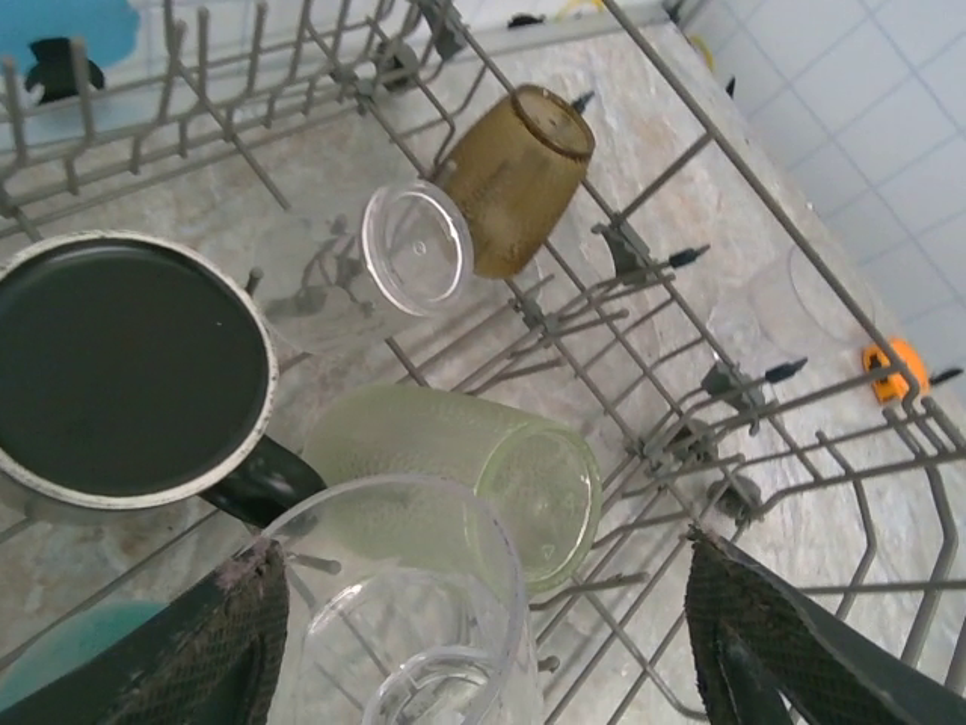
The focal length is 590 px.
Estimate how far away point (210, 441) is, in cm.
17.2
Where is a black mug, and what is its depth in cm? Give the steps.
Pixel: (129, 370)
Edges: (162, 239), (162, 503)
Size in pixels = 503 - 239 = 264 px
Physical size ≈ 7.7 cm
Depth = focal length * physical size / size in pixels = 590 * 7.7 / 264 = 17.2 cm
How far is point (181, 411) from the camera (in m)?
0.170
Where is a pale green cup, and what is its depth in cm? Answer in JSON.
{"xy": [483, 470], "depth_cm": 19.2}
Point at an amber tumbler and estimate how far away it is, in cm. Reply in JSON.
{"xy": [513, 182], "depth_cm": 28.4}
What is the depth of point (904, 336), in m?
0.601
